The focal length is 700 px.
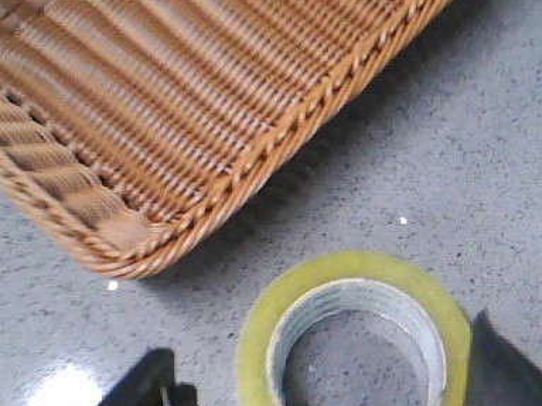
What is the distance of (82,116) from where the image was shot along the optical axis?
1.366 feet

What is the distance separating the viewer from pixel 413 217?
1.276ft

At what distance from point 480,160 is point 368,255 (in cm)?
11.1

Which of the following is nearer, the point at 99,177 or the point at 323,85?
the point at 323,85

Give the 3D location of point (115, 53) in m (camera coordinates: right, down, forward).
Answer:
(-0.095, -0.092, 0.434)

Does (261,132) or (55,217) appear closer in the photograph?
(55,217)

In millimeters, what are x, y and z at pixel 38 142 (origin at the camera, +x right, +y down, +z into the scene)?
(-125, -33, 386)

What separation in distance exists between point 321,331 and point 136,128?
159mm

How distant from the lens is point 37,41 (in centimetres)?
44.3

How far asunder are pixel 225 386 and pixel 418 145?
0.175m

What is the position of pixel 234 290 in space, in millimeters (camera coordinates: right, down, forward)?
(-20, 48, 382)

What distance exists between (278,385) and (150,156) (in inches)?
6.05

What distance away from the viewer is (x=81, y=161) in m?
0.402

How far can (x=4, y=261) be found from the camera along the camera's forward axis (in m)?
0.403

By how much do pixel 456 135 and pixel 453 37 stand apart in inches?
2.69

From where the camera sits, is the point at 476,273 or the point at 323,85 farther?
the point at 476,273

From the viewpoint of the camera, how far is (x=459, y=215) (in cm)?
38.7

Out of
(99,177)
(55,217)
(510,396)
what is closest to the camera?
(510,396)

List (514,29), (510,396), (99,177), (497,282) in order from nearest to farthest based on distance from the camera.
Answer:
(510,396)
(497,282)
(99,177)
(514,29)

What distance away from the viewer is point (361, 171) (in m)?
0.402

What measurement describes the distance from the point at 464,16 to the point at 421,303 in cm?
20.7

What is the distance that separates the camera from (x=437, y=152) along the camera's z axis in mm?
403

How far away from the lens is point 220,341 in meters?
0.373
